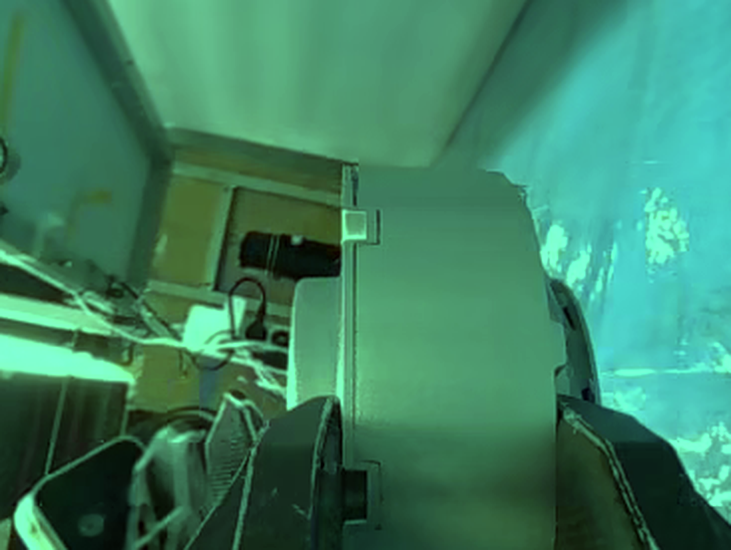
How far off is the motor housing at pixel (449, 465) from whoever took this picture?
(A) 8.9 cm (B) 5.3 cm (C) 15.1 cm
A
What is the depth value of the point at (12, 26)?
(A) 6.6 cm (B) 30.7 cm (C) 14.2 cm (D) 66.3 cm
D
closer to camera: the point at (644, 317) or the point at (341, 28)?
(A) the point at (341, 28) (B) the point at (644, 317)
B
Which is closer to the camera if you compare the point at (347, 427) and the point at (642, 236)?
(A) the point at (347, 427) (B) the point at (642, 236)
A
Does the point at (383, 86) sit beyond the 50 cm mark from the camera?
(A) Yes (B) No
A
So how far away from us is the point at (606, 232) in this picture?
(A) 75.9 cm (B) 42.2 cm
B
